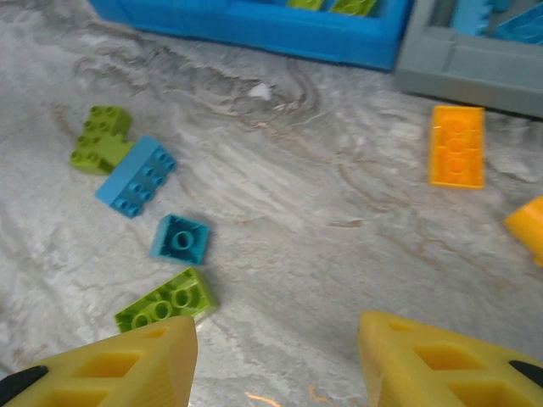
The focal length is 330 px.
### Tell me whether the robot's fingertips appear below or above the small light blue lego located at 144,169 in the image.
below

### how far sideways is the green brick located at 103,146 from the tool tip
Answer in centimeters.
left by 14.2 cm

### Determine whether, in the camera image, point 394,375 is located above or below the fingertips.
below

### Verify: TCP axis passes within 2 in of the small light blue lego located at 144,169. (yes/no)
no

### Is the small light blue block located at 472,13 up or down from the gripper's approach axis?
up

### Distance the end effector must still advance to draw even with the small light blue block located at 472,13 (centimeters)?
~22.1 cm

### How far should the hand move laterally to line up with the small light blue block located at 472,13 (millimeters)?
right by 153 mm

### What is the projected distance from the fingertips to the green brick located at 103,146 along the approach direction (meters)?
~0.200 m

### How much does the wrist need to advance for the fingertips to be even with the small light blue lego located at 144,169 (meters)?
~0.179 m

